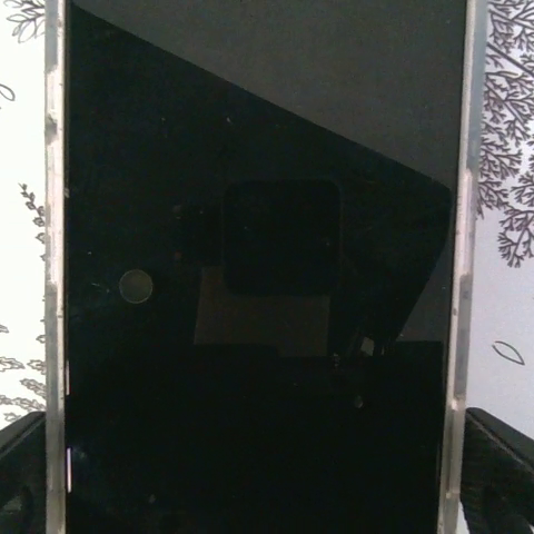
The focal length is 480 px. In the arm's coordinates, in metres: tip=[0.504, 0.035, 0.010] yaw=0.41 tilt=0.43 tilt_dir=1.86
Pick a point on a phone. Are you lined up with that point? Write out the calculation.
Phone: pixel (260, 122)
Going straight down, the gripper lands at: (260, 441)
Gap right in the picture: about 0.000 m
Gap up in the picture: about 0.061 m
Picture right, in the arm's axes = (cos(yaw), sin(yaw)) = (cos(0.41), sin(0.41)) = (0.917, 0.399)
Picture up, in the arm's axes = (-sin(yaw), cos(yaw)) = (-0.399, 0.917)
Move = gap right * picture right + gap up * picture up = 0.000 * (0.917, 0.399) + 0.061 * (-0.399, 0.917) = (-0.024, 0.056) m
Target = tip + move = (0.504, 0.035) + (-0.024, 0.056) = (0.480, 0.091) m
Length of the move = sqrt((-0.024)^2 + 0.056^2) = 0.061 m
Lined up (within 0.02 m)? 0.061 >= 0.02, so no
